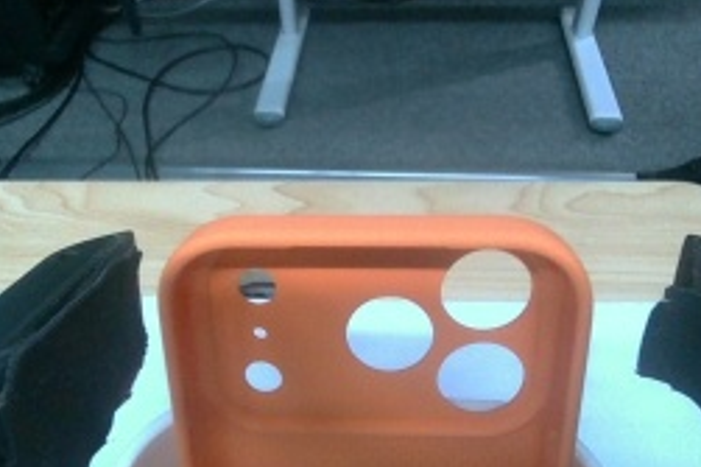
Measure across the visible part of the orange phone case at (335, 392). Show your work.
Real size ~ 7.4 cm
Edges: (171, 392), (579, 392)
Size in the image = 579 - 171 = 408 px
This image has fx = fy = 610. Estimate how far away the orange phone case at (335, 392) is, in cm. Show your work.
Depth = focal length * real size / size in the image = 610 * 7.4 / 408 = 11.1 cm
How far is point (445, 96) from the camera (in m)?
1.471
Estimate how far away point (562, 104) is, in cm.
144.1
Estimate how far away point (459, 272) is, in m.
0.288
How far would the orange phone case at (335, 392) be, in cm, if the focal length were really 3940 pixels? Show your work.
Depth = focal length * real size / size in the image = 3940 * 7.4 / 408 = 71.5 cm
